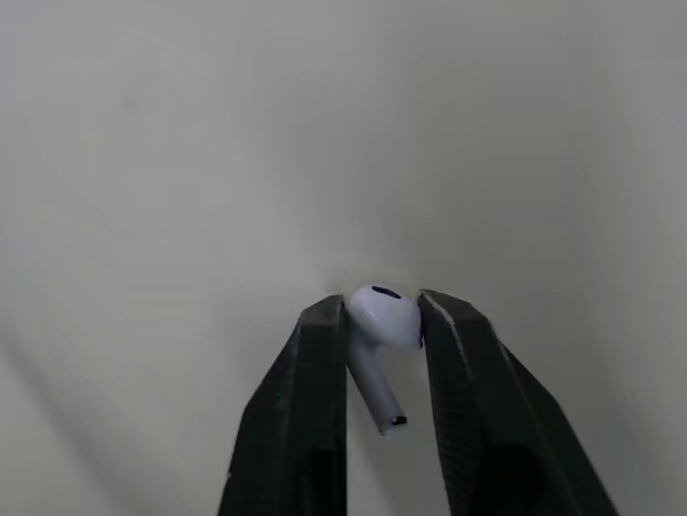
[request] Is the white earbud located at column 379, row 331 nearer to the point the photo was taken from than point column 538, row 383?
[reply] No.
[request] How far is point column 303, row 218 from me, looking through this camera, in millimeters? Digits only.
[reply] 102
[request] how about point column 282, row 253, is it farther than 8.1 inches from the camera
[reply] No.
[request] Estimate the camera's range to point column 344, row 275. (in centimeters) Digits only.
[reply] 10.4
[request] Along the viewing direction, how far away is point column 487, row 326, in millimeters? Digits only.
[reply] 76
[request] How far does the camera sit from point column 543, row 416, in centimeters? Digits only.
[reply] 6.5
